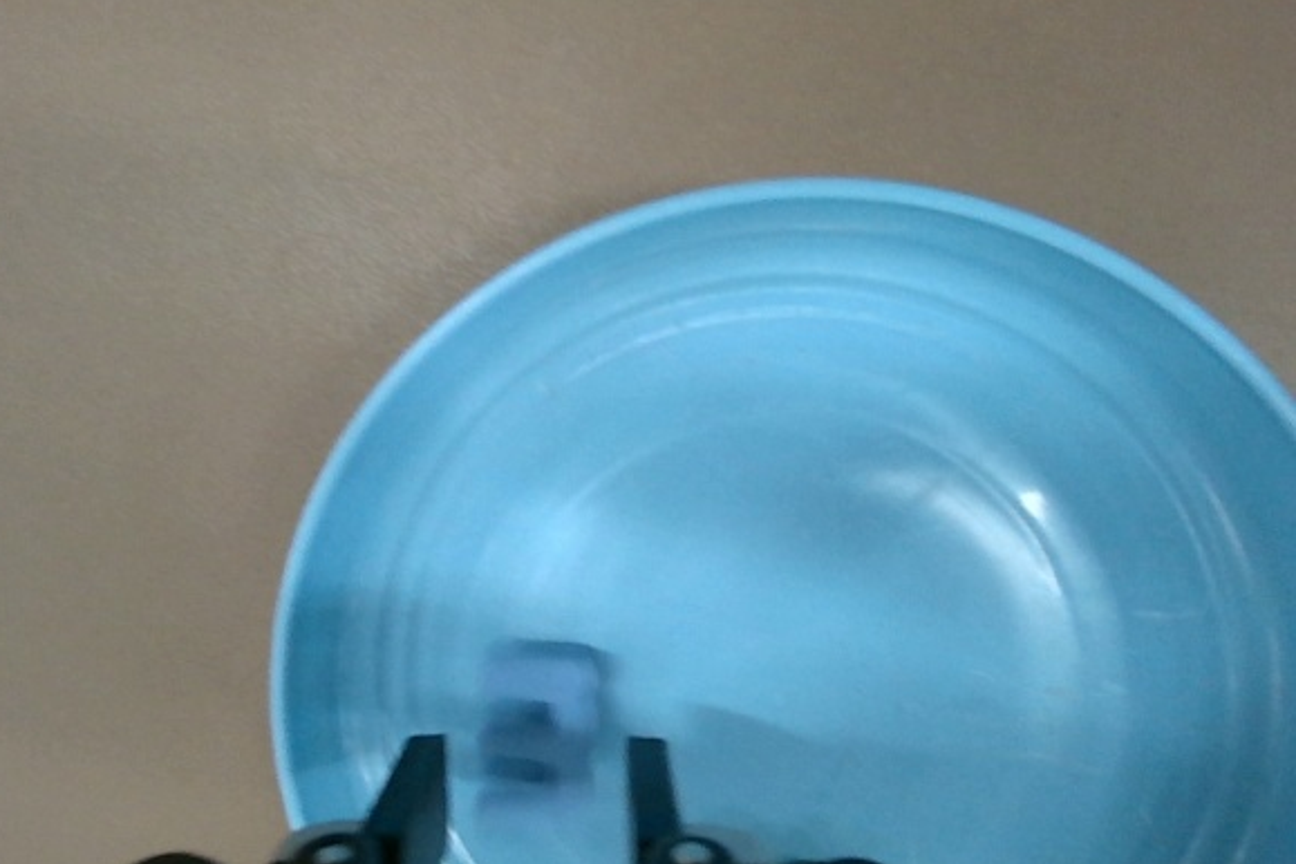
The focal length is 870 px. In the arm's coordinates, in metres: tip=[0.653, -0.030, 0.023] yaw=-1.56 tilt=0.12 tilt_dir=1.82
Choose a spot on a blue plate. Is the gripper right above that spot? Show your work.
Blue plate: at (889, 504)
Where the gripper would land: (545, 784)
Offset right in the picture ~ 0.068 m
Offset up in the picture ~ 0.057 m
Picture right, in the arm's axes = (cos(yaw), sin(yaw)) = (cos(-1.56), sin(-1.56)) = (0.011, -1.000)
Picture up, in the arm's axes = (-sin(yaw), cos(yaw)) = (1.000, 0.011)
Move = offset right * picture right + offset up * picture up = 0.068 * (0.011, -1.000) + 0.057 * (1.000, 0.011) = (0.058, -0.067) m
Target = tip + move = (0.653, -0.030) + (0.058, -0.067) = (0.711, -0.097) m
Distance to move = sqrt(0.058**2 + (-0.067)**2) = 0.089 m
Lined up (within 0.02 m)? 0.089 >= 0.02, so no
